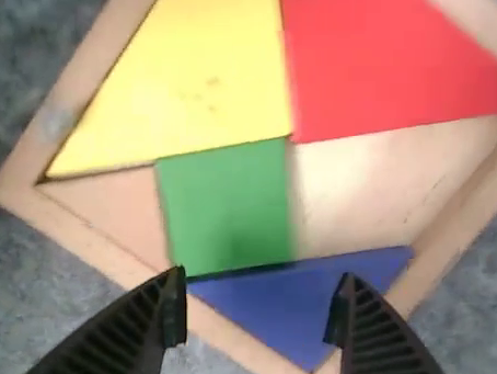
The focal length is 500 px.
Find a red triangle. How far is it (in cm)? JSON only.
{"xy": [379, 53], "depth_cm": 13.3}
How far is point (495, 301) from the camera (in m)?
0.159
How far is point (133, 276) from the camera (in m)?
0.150
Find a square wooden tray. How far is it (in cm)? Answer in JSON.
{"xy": [72, 108], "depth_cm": 14.0}
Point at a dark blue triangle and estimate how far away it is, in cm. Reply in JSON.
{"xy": [302, 295], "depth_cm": 14.8}
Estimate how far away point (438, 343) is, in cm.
16.2
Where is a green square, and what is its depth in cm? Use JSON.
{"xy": [227, 213], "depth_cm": 14.2}
